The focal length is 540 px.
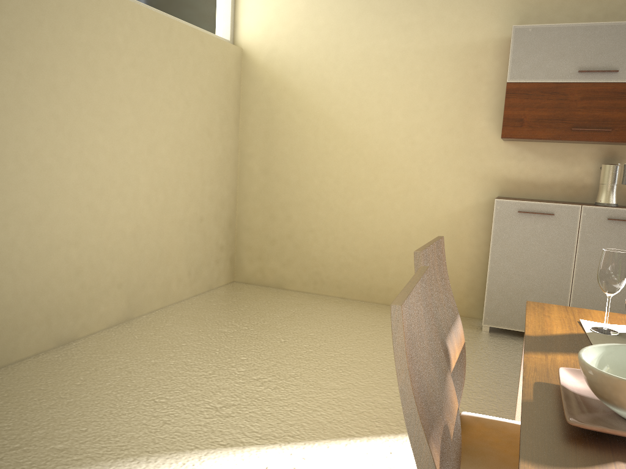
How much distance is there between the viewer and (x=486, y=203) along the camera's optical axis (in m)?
4.34

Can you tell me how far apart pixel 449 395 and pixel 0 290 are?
2678 mm

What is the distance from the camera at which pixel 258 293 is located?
4.91 meters

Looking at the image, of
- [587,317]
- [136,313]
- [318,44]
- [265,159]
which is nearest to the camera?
[587,317]

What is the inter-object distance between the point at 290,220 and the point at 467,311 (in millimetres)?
1759

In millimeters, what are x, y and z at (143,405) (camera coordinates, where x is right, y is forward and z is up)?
(-826, 2638, -832)

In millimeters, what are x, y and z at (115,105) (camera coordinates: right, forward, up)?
(-1303, 3571, 848)

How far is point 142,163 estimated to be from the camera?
387 cm

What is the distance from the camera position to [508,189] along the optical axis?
427 cm

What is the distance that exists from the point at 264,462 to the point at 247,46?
386 cm

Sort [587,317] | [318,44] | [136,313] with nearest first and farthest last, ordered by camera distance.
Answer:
[587,317] → [136,313] → [318,44]

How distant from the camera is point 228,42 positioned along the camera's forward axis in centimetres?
495

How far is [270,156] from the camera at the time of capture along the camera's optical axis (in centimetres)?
501

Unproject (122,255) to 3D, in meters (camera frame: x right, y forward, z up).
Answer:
(-1.33, 3.78, -0.15)

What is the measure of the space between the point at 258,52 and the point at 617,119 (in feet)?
9.79

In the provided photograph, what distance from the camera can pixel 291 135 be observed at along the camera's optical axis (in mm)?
4906

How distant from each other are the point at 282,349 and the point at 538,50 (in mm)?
2698

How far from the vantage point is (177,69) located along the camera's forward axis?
414cm

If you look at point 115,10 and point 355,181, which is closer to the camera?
point 115,10

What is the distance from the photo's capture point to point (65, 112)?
320 cm

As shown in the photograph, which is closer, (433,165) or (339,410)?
(339,410)

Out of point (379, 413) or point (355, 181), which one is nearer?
point (379, 413)

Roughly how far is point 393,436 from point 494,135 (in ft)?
8.82
